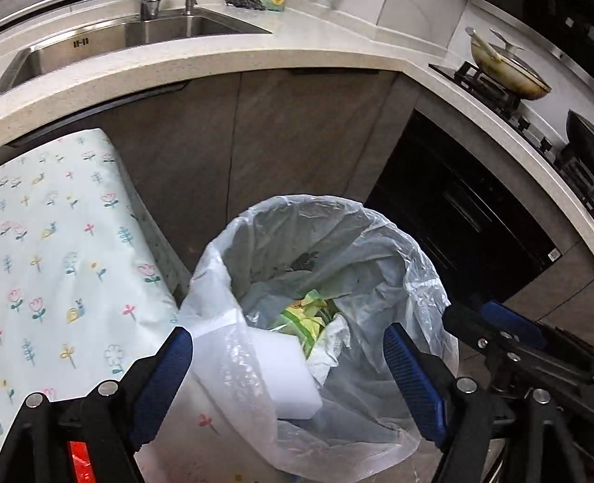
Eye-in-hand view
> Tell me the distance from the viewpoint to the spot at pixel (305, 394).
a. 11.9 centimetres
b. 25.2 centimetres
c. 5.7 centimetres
b. 25.2 centimetres
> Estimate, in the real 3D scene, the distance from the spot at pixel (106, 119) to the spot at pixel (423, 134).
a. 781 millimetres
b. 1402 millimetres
a. 781 millimetres
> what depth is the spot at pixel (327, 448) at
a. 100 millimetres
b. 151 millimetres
b. 151 millimetres
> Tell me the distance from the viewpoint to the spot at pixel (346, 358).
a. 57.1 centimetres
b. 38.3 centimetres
b. 38.3 centimetres
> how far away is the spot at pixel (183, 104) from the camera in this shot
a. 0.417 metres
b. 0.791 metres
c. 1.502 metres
a. 0.417 metres
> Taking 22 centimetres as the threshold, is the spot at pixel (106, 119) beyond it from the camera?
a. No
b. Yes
b. Yes
